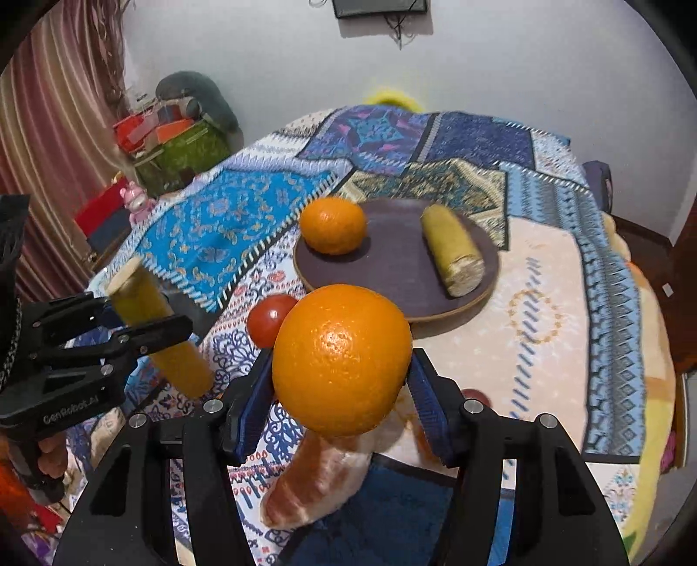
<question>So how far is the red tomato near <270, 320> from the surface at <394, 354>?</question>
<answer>About 0.109 metres apart.</answer>
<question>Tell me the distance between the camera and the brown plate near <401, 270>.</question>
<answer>0.239 metres from the camera.</answer>
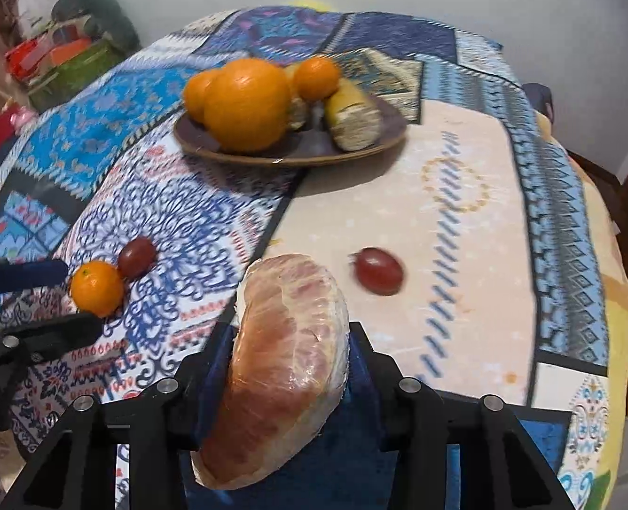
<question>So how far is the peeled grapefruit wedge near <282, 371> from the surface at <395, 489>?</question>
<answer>About 0.054 metres apart.</answer>
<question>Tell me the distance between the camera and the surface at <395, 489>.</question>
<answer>0.049 metres from the camera.</answer>
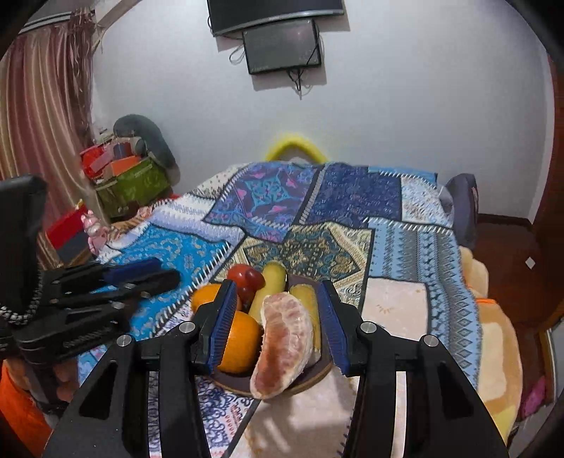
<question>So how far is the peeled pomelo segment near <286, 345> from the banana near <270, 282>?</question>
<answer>About 0.116 metres apart.</answer>
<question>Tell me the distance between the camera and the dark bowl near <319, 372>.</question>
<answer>0.180 metres from the camera.</answer>
